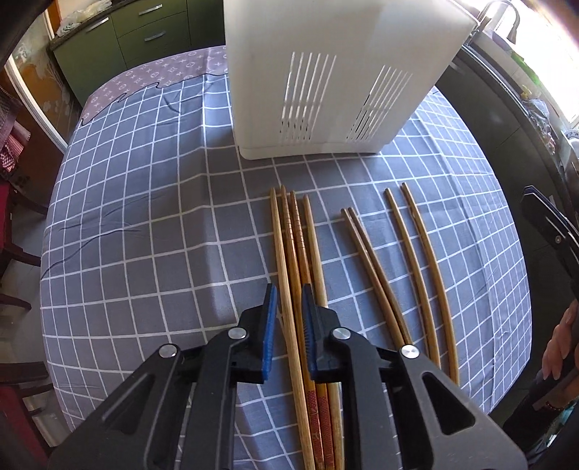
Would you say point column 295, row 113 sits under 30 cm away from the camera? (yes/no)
Yes
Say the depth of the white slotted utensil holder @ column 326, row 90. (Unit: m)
0.109 m
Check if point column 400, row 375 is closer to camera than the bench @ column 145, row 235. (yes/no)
Yes
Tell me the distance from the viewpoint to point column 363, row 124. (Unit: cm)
14.3 cm
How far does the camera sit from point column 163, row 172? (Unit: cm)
15.8 cm
